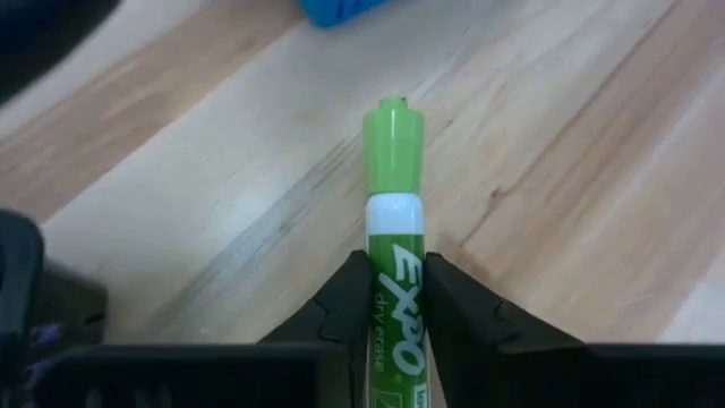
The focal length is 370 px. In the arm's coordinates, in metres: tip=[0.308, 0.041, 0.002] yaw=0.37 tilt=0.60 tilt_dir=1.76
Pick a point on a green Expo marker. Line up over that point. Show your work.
Green Expo marker: pixel (394, 227)
Where the gripper would land: (398, 271)
Gap right in the image ≈ -0.004 m
Gap up in the image ≈ 0.011 m
Image right, in the arm's axes = (cos(yaw), sin(yaw)) = (cos(0.37), sin(0.37)) = (0.932, 0.362)
Image up, in the arm's axes = (-sin(yaw), cos(yaw)) = (-0.362, 0.932)
Move = gap right × image right + gap up × image up = -0.004 × (0.932, 0.362) + 0.011 × (-0.362, 0.932) = (-0.008, 0.009) m
Target = tip + move = (0.308, 0.041) + (-0.008, 0.009) = (0.300, 0.050) m
Length of the move = √((-0.008)² + 0.009²) = 0.012 m
Lined up before moving (within 0.02 m)? 0.012 < 0.02, so yes
